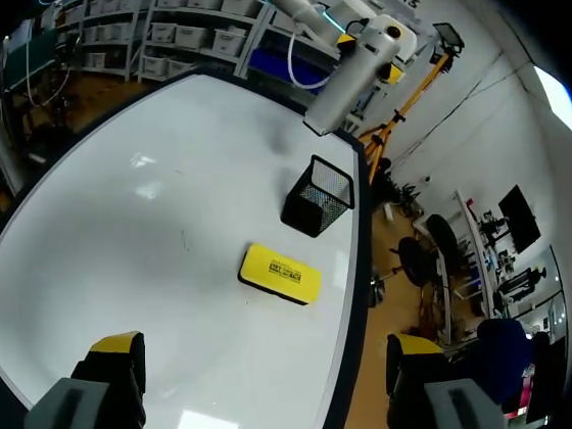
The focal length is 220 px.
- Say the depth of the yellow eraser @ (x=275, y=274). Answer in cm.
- 27.2 cm.
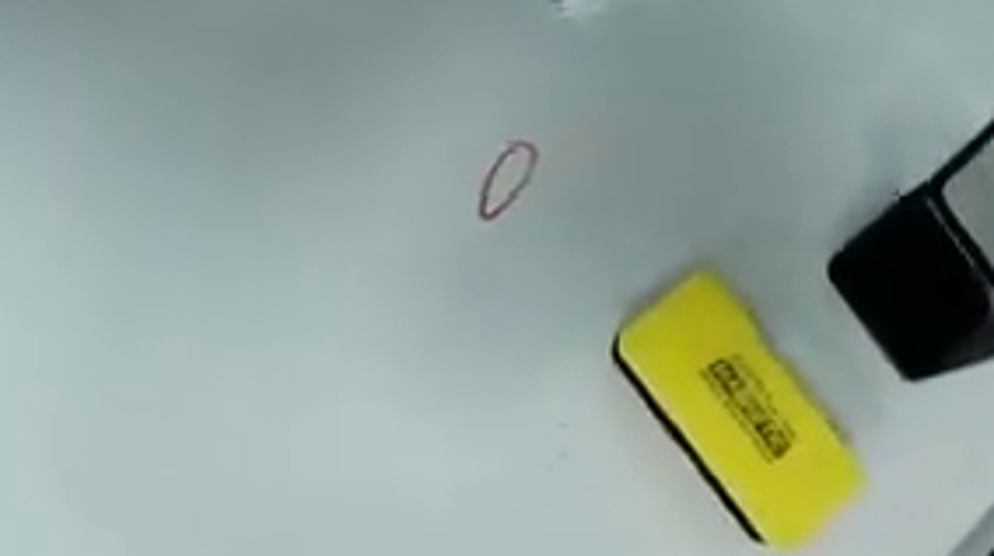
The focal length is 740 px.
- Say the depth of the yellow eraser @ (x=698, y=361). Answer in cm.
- 28.6 cm.
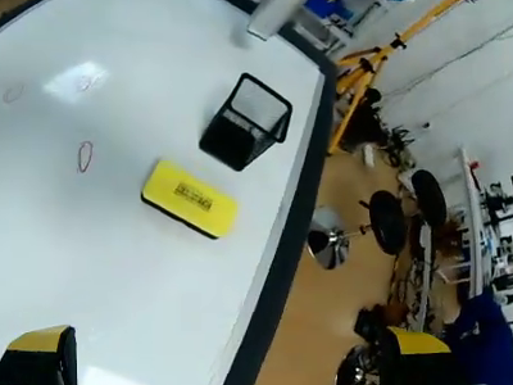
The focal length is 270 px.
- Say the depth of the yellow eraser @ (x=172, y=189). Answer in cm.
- 29.8 cm.
